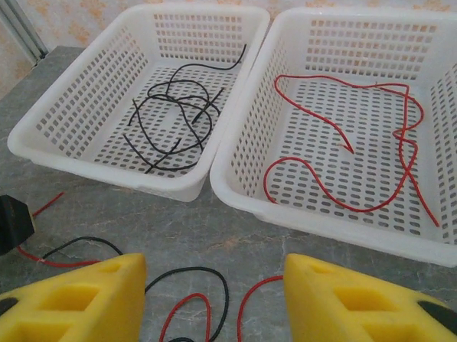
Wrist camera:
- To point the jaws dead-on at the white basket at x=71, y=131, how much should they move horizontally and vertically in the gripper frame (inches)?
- 8.3 inches to the left, 3.4 inches down
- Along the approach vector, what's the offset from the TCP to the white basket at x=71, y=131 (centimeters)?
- 33.8 centimeters
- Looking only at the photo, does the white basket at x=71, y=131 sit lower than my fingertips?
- no
